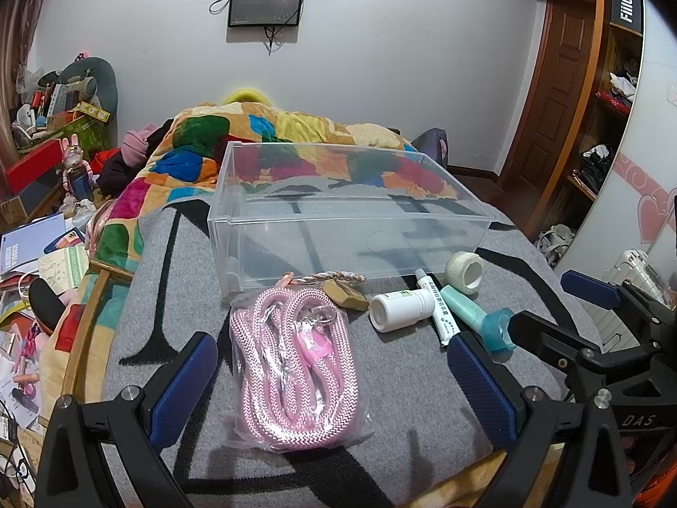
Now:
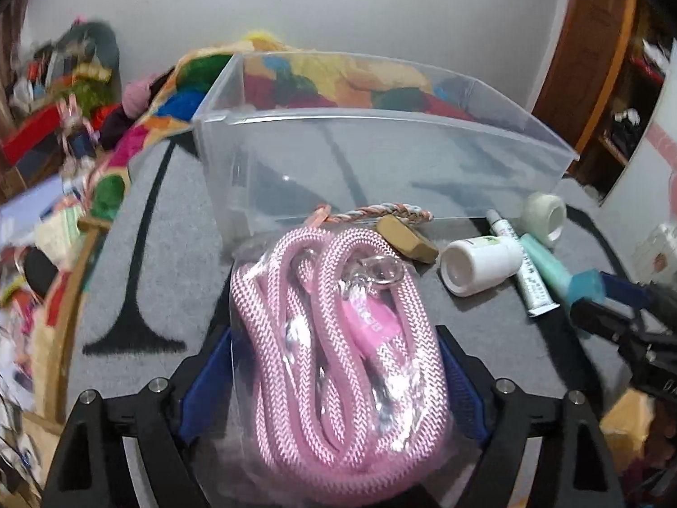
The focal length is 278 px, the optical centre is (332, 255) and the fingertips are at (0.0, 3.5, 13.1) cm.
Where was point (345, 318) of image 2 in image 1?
[299, 343]
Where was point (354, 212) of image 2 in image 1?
[308, 277]
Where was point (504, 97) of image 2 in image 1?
[445, 171]
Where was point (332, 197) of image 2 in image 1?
[297, 264]
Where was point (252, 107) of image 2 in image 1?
[242, 191]
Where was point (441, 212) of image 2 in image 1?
[378, 274]
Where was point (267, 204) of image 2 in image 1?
[252, 270]
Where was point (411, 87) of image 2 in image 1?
[384, 149]
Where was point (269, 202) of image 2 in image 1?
[253, 268]
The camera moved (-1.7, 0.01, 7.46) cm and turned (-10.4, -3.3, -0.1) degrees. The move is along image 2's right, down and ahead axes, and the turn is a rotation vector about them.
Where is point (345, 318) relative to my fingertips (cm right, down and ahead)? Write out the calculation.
In image 1: (299, 343)
Lens distortion: too large to triangulate
Estimated depth: about 10.6 cm
Right of the camera = (x - centre x) * depth / focal length = (345 - 332) * 10.6 / 278 = 0.5 cm
Down from the camera = (y - centre y) * depth / focal length = (318 - 255) * 10.6 / 278 = 2.4 cm
Offset = (right, down, depth) - fingertips = (0.5, 2.4, 10.6) - (0.0, 3.5, 13.1) = (0.5, -1.1, -2.5) cm
Would closing now pinch that exact spot? maybe
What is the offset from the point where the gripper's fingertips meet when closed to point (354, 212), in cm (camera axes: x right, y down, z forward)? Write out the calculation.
In image 1: (308, 277)
Lens distortion: small
With the camera's turn undone = (308, 277) rotated by (10.4, 3.3, 0.1) degrees = (324, 226)
Parallax in x = 324 - 354 = -30 px
Pixels from centre = 324 - 332 = -8 px
Depth = (focal length * move right - pixels from centre * move ahead) / parallax = (278 * (-1.7) - (-8) * 7.46) / (-30) = (-472.6 - (-59.68)) / (-30) = -412.92 / (-30) = 13.8 cm
Right of the camera = (x - centre x) * depth / focal length = (354 - 332) * 13.8 / 278 = 1.1 cm
Down from the camera = (y - centre y) * depth / focal length = (212 - 255) * 13.8 / 278 = -2.1 cm
Offset = (right, down, depth) - fingertips = (1.1, -2.1, 13.8) - (0.0, 3.5, 13.1) = (1.1, -5.6, 0.7) cm
Would closing now pinch that exact spot? no
